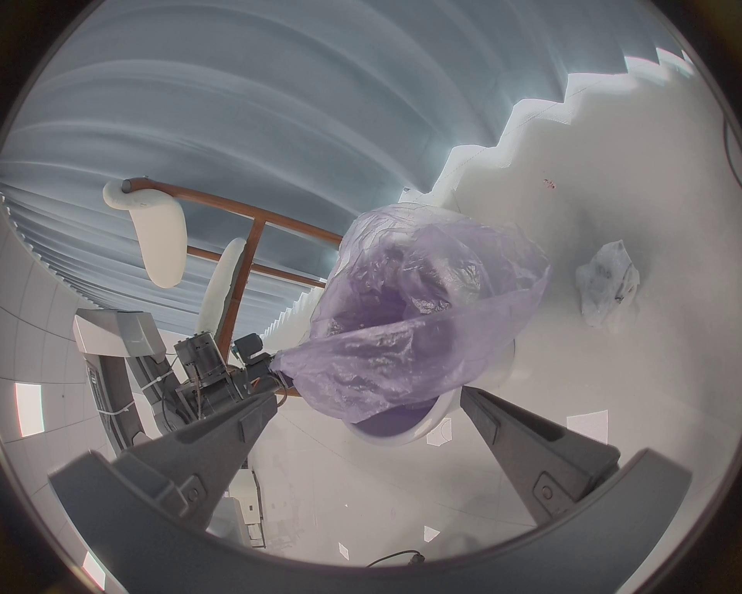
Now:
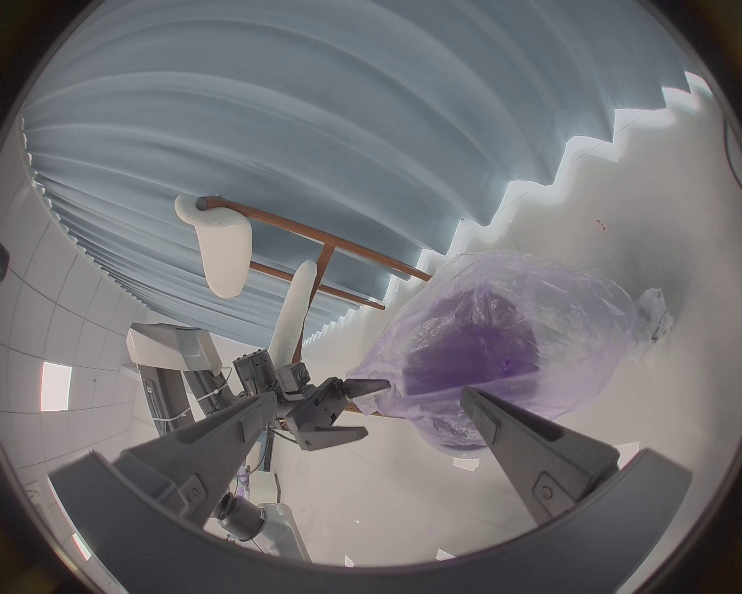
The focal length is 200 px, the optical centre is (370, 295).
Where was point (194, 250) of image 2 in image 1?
[133, 240]
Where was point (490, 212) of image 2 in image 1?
[431, 178]
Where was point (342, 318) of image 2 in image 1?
[296, 303]
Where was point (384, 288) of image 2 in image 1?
[330, 267]
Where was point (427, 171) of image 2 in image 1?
[358, 134]
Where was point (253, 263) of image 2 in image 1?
[192, 249]
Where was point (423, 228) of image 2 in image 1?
[362, 199]
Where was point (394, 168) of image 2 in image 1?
[327, 135]
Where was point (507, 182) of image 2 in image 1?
[450, 147]
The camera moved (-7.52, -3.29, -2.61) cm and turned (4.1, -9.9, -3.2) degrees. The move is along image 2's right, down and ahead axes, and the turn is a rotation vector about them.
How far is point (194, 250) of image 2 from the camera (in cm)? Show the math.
Same point in image 1: (133, 240)
Lens distortion: too large to triangulate
Estimated depth ≈ 76.7 cm
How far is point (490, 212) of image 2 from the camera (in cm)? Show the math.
Same point in image 1: (431, 178)
Lens distortion: too large to triangulate
Estimated depth ≈ 49.5 cm
